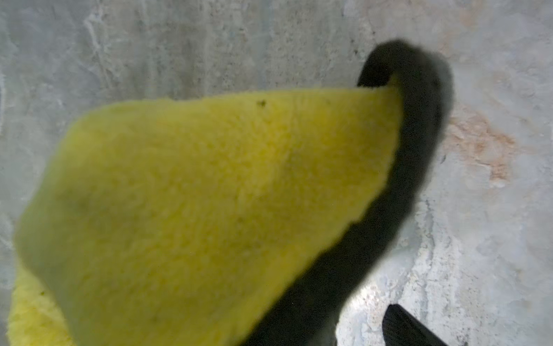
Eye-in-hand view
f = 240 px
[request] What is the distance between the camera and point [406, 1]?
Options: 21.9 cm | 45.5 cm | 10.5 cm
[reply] 10.5 cm
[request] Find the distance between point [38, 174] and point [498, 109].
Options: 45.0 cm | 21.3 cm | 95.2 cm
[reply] 21.3 cm
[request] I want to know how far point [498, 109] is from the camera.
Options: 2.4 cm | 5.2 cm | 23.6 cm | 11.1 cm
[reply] 11.1 cm
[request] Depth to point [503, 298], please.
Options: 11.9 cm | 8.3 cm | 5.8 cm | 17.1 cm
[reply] 11.9 cm
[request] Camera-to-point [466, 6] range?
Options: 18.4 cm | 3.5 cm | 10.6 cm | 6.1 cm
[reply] 10.6 cm
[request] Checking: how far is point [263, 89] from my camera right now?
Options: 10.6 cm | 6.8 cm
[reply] 10.6 cm
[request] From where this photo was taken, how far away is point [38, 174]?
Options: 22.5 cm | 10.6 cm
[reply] 10.6 cm
